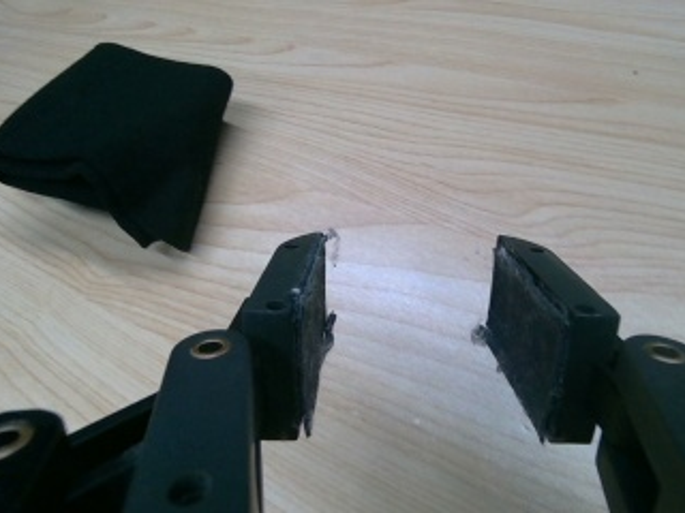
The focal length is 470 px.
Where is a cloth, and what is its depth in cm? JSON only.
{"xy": [112, 133], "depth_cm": 18.5}
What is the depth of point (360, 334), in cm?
16.6
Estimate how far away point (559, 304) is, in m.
0.076
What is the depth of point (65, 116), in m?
0.196
